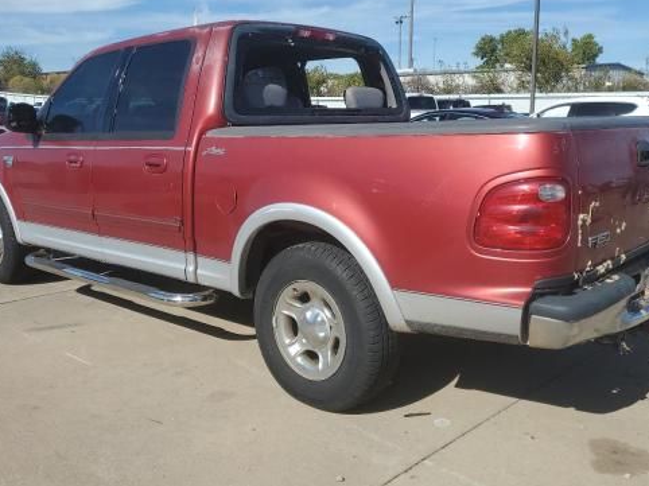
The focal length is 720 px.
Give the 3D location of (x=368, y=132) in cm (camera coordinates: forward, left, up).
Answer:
(318, -19, 49)

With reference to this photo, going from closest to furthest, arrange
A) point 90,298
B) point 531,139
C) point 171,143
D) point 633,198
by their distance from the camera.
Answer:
point 531,139 < point 633,198 < point 171,143 < point 90,298

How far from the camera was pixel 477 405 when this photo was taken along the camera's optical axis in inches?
147

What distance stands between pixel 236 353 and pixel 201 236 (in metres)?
0.86

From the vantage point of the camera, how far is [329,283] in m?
3.39

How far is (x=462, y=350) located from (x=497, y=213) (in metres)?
1.94

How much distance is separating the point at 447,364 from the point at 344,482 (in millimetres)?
1520

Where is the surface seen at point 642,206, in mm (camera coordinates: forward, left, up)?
(3420, -1517, 173)

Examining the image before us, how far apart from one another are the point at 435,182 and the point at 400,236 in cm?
30

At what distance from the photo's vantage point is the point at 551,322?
2.77 meters

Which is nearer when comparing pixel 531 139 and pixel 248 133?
pixel 531 139

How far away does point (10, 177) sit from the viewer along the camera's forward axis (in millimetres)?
5639

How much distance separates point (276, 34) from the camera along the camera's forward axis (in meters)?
4.40

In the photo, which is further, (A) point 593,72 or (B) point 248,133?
(A) point 593,72

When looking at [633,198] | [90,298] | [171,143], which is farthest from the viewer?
[90,298]

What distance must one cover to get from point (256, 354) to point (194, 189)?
113cm

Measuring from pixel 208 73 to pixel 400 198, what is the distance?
1594mm

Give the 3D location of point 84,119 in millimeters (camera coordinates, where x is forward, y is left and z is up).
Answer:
(4940, 1636, 844)

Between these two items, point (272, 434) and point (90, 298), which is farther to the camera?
point (90, 298)

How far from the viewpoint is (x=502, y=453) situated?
10.6 feet

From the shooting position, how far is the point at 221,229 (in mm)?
3905

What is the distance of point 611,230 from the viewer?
3.15 metres

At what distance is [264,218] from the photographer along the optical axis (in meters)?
3.60
